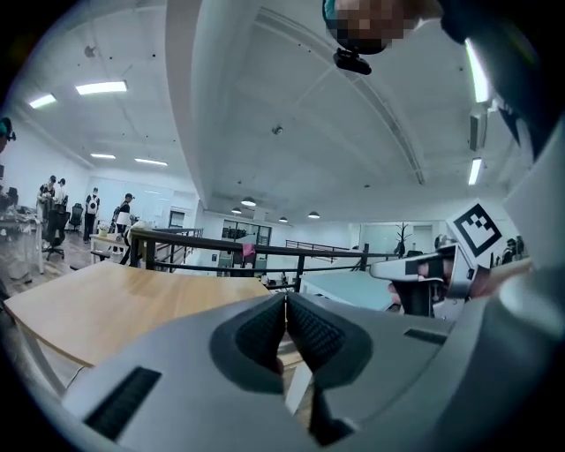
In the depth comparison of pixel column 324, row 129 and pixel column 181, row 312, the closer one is pixel column 181, row 312.
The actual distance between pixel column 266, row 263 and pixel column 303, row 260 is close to 623 centimeters.
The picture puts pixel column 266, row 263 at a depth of 726 centimeters.
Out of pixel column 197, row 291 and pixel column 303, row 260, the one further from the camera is pixel column 303, row 260.
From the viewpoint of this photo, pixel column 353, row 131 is 226 centimeters away.
